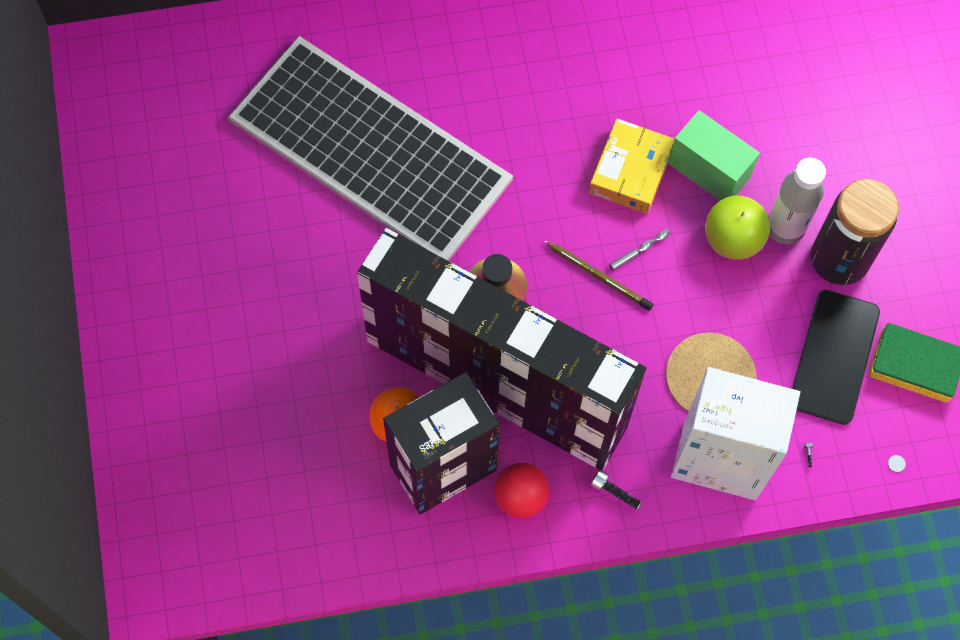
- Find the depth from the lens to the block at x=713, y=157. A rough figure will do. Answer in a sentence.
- The depth of the block at x=713, y=157 is 1.8 metres.
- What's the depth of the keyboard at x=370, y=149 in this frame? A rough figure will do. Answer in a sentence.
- The depth of the keyboard at x=370, y=149 is 1.9 metres.
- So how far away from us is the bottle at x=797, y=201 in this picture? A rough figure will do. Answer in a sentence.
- In camera coordinates, the bottle at x=797, y=201 has a depth of 1.7 metres.
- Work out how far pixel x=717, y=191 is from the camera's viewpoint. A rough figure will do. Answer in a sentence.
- The camera is separated from pixel x=717, y=191 by 1.8 metres.
